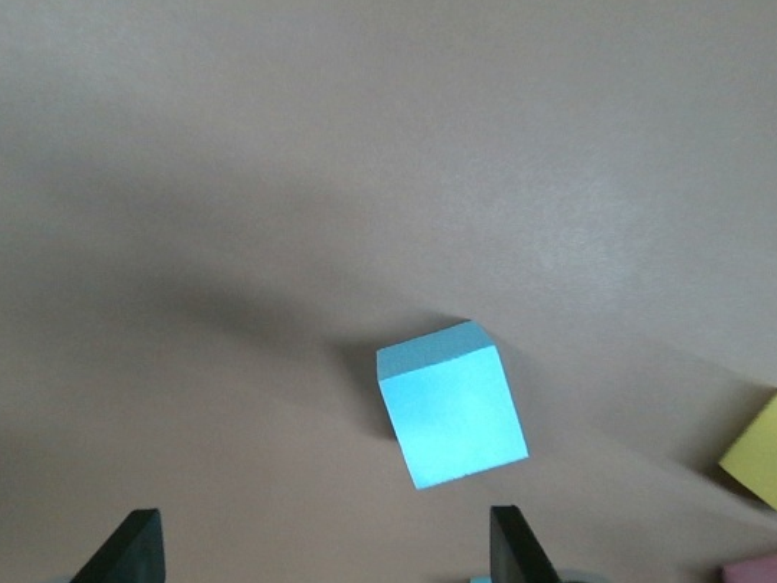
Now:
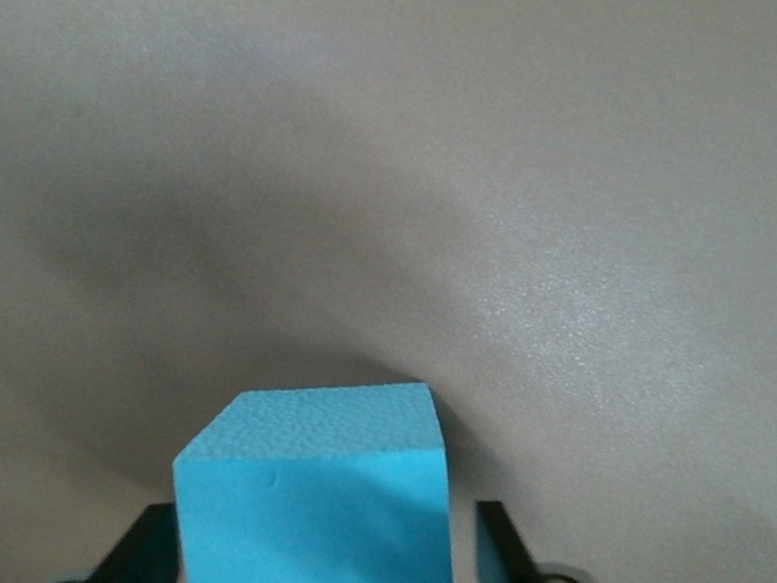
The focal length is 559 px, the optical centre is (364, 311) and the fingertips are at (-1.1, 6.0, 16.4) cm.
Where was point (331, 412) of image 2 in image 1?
[432, 345]
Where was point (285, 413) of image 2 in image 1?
[410, 352]
